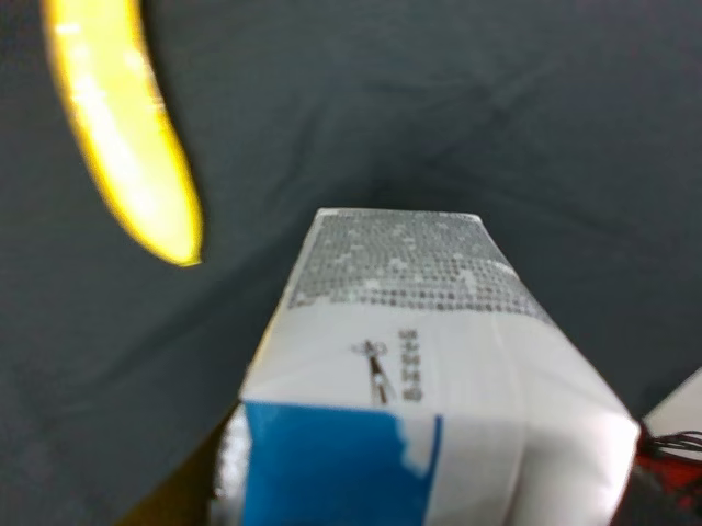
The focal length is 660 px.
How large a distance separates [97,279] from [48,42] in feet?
0.332

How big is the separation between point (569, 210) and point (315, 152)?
14.8 cm

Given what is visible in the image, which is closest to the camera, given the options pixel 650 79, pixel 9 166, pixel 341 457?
pixel 341 457

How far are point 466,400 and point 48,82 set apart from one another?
0.269 meters

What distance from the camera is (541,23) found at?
0.362 meters

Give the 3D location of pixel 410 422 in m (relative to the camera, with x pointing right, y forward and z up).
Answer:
(0.005, 0.068, -0.016)

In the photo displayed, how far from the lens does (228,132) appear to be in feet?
1.035

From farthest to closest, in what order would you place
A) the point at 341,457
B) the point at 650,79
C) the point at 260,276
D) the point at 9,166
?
the point at 650,79
the point at 260,276
the point at 9,166
the point at 341,457

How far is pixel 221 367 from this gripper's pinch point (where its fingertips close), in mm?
204

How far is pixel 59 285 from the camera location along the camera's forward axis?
28.4 cm

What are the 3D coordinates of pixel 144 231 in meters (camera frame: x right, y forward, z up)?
(-0.089, 0.280, 0.015)

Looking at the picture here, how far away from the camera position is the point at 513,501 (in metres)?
0.071

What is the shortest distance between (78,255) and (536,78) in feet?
0.826

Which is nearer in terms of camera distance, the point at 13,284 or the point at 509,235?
the point at 13,284

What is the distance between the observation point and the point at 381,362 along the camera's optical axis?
0.075 metres

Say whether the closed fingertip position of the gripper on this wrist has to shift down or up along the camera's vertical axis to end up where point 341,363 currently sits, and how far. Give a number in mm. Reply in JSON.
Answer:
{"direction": "up", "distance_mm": 19}

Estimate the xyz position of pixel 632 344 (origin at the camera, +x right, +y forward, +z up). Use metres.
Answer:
(0.161, 0.393, -0.045)

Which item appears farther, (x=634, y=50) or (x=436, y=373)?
(x=634, y=50)

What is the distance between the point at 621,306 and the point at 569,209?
0.066 metres

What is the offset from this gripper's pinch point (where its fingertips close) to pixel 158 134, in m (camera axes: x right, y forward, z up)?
(-0.086, 0.155, 0.085)

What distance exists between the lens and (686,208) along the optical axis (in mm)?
399

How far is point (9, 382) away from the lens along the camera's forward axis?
27.5cm

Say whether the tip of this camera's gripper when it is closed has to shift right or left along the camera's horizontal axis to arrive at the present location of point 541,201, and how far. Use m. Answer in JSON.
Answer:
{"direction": "right", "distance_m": 0.100}

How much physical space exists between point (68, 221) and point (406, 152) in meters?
0.173

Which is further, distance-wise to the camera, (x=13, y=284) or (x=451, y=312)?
(x=13, y=284)

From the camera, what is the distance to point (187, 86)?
0.998ft

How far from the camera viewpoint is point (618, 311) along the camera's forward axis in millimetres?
388
